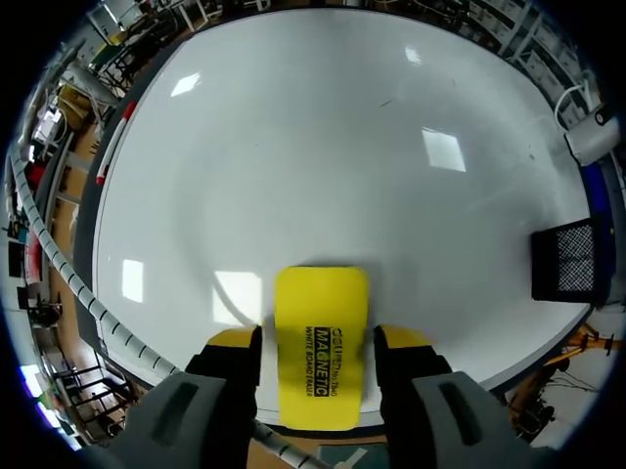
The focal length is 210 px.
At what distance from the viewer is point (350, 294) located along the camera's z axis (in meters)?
0.102

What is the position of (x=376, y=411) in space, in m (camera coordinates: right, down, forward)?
(0.044, 0.133, 0.112)

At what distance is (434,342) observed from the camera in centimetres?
11.9

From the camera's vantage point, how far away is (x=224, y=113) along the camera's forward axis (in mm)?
154

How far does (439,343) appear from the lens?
0.119 m

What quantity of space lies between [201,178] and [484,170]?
0.251 metres

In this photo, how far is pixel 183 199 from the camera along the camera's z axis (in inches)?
5.58

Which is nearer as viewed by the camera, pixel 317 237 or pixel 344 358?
pixel 344 358

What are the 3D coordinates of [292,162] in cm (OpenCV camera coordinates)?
(-1.8, -5.6, 14.2)

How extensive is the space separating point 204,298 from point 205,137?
13.9cm

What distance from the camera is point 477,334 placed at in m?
0.117

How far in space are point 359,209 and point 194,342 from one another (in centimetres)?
16.0

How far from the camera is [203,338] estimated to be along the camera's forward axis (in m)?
0.125

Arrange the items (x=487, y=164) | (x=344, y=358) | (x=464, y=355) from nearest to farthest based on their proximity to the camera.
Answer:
(x=344, y=358) → (x=464, y=355) → (x=487, y=164)

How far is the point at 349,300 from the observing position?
0.334ft

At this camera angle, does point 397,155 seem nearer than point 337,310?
No

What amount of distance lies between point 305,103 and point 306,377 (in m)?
0.203

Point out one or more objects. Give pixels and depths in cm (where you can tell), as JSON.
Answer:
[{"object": "eraser", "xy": [321, 343], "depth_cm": 9.8}, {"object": "mesh cup", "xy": [565, 259]}]
